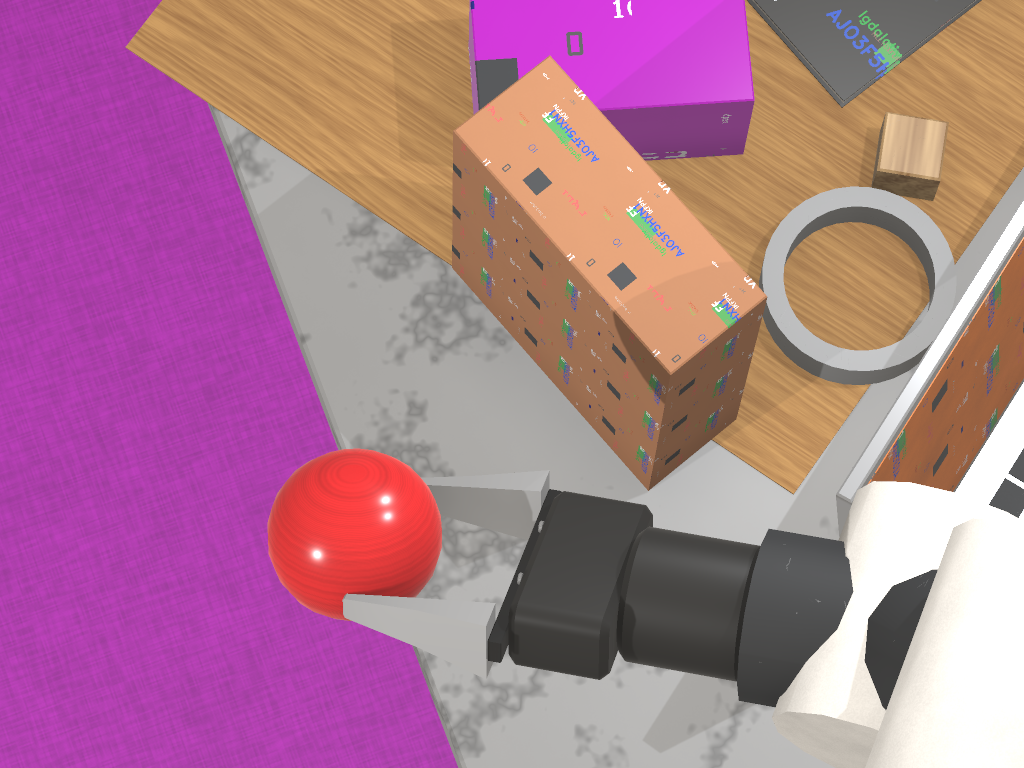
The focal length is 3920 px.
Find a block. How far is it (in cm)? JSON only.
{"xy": [910, 156], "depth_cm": 196.8}
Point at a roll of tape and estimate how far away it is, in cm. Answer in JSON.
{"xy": [884, 217], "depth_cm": 197.6}
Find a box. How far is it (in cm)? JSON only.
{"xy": [629, 65], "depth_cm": 193.1}
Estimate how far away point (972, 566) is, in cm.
145.6
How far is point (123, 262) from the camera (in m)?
2.654
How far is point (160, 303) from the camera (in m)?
2.646
